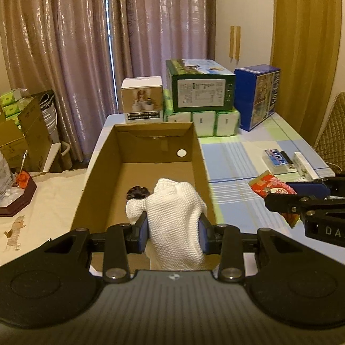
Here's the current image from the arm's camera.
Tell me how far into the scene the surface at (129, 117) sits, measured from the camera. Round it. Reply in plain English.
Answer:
The estimated depth of the surface at (129, 117) from the camera is 65 centimetres.
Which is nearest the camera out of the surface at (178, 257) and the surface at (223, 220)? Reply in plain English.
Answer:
Measured from the camera, the closer of the surface at (178, 257) and the surface at (223, 220) is the surface at (178, 257).
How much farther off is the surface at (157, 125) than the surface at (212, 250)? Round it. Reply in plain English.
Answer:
The depth of the surface at (157, 125) minus the depth of the surface at (212, 250) comes out to 40 centimetres.
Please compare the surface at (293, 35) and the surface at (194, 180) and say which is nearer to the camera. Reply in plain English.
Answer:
Between the surface at (293, 35) and the surface at (194, 180), the one closer to the camera is the surface at (194, 180).
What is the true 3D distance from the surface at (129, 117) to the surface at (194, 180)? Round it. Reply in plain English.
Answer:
distance from the surface at (129, 117) to the surface at (194, 180) is roughly 32 centimetres
